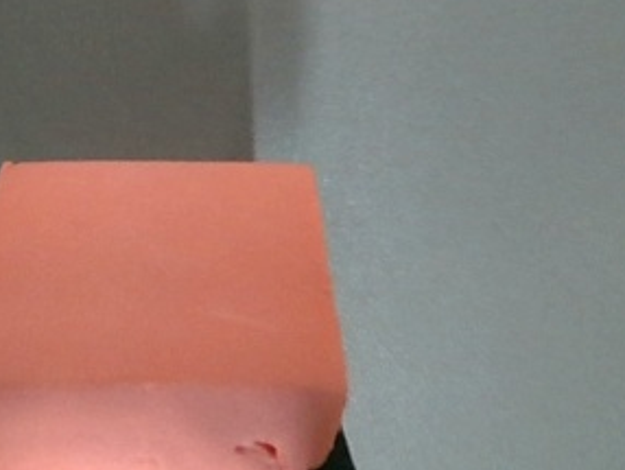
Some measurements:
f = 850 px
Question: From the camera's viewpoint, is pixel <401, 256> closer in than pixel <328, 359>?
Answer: nope

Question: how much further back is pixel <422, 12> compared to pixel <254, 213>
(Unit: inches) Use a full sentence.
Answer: The distance from the camera to pixel <422, 12> exceeds that to pixel <254, 213> by 2.4 inches.

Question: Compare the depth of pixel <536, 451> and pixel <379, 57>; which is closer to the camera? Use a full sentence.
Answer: Looking at pixel <536, 451> and pixel <379, 57>, what sits nearer the lens is pixel <379, 57>.

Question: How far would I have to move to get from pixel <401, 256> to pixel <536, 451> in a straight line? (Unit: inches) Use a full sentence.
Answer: The distance separating pixel <401, 256> and pixel <536, 451> is roughly 3.2 inches.

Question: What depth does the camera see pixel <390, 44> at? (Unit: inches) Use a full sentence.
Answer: The camera is separated from pixel <390, 44> by 8.8 inches.

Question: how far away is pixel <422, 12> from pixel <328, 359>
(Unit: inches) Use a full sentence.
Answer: Measured point to point, pixel <328, 359> and pixel <422, 12> are 4.7 inches apart.

